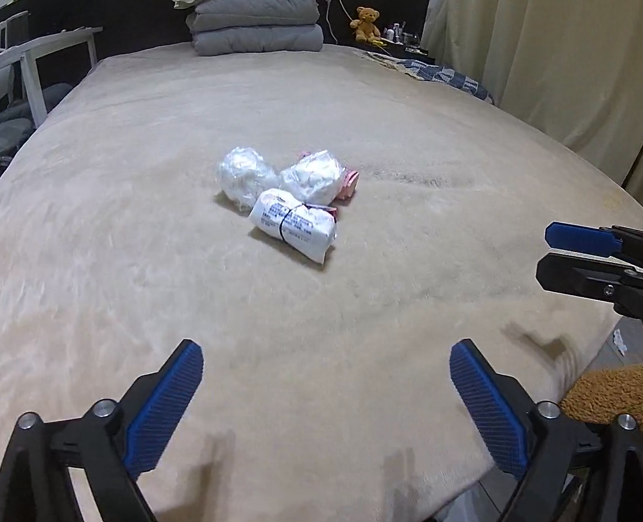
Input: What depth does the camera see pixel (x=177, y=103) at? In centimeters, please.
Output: 52.1 centimeters.
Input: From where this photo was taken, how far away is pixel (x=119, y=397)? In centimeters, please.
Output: 15.2 centimeters.
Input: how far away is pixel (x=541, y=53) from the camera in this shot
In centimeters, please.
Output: 98.6 centimeters.
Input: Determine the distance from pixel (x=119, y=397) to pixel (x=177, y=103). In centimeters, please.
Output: 56.1 centimeters.
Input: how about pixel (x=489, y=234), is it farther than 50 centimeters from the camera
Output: No.
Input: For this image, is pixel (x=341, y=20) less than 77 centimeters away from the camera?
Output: No.
